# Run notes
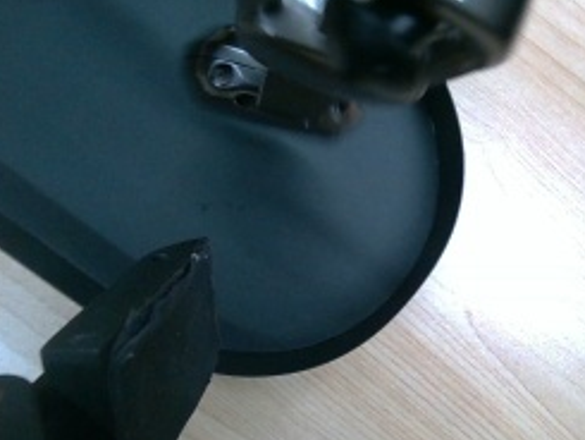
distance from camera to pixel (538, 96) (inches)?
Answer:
8.7 inches
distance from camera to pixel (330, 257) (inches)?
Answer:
8.6 inches
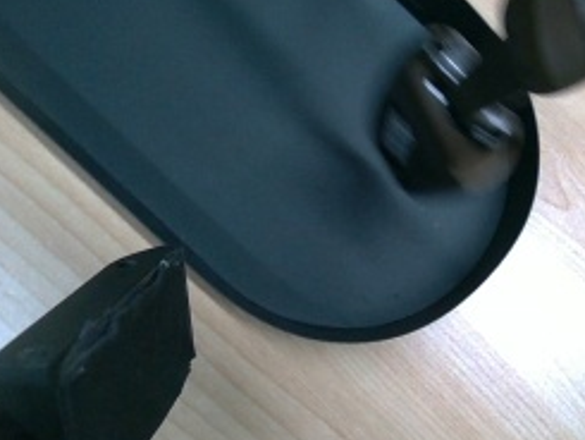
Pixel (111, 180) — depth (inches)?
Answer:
9.3 inches
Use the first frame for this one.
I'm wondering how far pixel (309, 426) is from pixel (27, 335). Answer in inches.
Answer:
4.6 inches
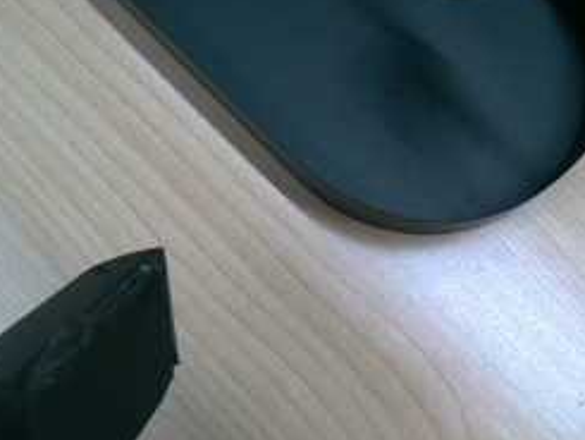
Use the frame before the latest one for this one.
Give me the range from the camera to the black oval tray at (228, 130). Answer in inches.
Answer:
9.3 inches
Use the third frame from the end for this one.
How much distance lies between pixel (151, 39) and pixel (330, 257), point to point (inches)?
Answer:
4.5 inches
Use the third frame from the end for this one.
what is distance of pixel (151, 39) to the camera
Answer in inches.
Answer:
8.8 inches
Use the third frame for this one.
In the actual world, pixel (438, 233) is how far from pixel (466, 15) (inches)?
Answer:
4.1 inches
